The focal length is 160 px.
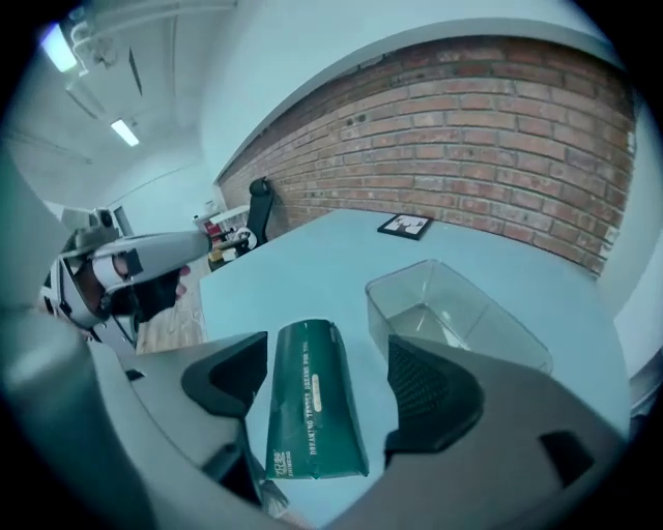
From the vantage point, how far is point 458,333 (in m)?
0.196

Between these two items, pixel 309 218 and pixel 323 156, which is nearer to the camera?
pixel 323 156

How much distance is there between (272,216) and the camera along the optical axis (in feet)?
5.535

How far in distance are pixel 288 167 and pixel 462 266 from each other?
1.217 metres

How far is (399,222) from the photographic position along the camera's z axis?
22.37 inches

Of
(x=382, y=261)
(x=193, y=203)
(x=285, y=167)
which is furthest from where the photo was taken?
(x=193, y=203)

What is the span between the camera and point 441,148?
404mm

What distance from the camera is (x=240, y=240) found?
1174mm

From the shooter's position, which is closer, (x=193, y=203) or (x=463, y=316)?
(x=463, y=316)

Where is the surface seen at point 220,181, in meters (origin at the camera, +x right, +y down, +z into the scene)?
(-2.457, -1.798, 2.872)

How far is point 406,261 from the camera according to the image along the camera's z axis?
38.4 cm

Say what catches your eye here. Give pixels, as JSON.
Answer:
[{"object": "green tissue pack", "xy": [311, 404]}]

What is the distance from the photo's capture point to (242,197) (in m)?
2.164

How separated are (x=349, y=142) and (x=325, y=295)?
28.44 inches

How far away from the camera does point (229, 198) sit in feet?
9.419

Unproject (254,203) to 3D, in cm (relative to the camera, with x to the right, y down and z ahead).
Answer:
(-76.6, -59.3, 145.2)

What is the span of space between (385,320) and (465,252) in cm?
39.8

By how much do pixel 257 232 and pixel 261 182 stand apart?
0.462 metres
